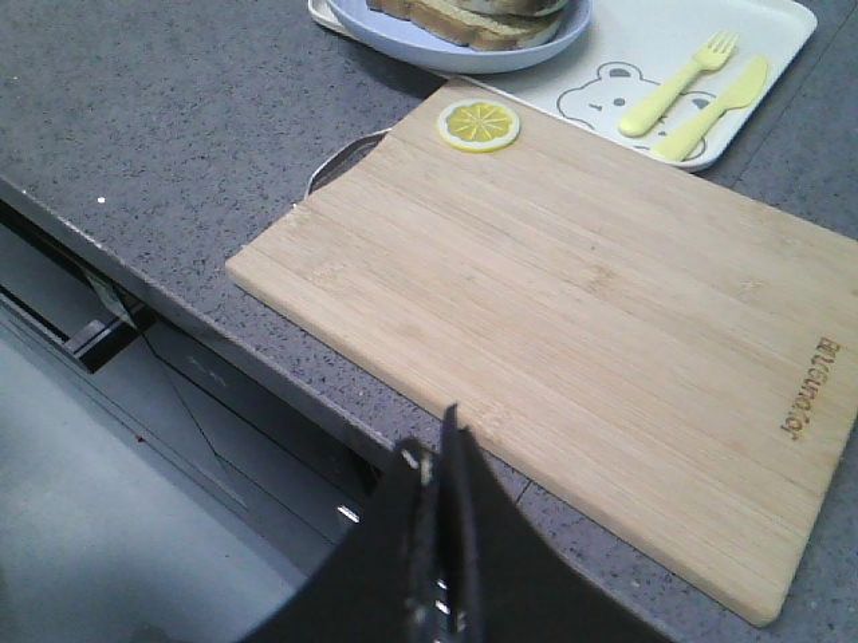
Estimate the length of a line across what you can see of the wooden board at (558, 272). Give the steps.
Real size ~ 32.1 cm
Opposite edges: (371, 150), (839, 455)
Size in pixels = sqrt((839 - 371)**2 + (455 - 150)**2) = 559 px
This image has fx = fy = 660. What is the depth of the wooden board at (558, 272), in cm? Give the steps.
Distance = focal length * real size / size in pixels = 660 * 32.1 / 559 = 37.9 cm
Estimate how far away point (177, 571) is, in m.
1.085
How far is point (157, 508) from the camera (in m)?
1.148
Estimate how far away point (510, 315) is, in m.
0.365
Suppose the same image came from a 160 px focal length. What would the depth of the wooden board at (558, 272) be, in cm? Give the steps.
Distance = focal length * real size / size in pixels = 160 * 32.1 / 559 = 9.2 cm
